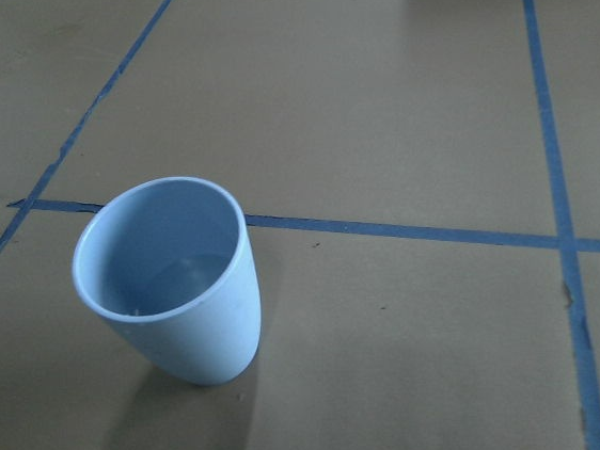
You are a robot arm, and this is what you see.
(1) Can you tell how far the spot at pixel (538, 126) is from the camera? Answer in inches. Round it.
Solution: about 15 in
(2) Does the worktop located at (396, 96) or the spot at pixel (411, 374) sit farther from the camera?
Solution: the worktop located at (396, 96)
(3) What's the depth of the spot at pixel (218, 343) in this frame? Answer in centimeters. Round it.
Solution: about 24 cm
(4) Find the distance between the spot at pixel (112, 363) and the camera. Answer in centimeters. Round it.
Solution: about 30 cm
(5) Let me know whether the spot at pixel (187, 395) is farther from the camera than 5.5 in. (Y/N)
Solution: Y
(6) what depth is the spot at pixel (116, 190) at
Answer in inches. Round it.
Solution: about 16 in
